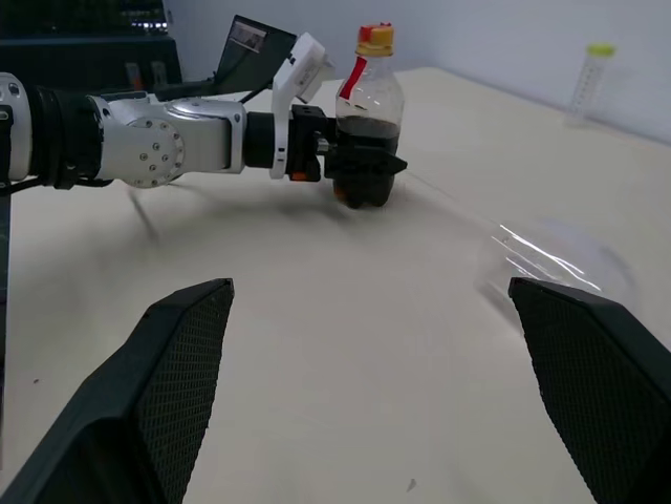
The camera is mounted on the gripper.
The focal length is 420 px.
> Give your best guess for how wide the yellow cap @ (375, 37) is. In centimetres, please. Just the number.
2.8
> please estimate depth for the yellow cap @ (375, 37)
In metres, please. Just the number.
0.346
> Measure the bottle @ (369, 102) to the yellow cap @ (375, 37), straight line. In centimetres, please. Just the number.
5.2
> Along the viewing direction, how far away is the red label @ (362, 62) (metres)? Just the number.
0.359
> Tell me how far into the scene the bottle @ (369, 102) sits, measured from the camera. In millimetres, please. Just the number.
364
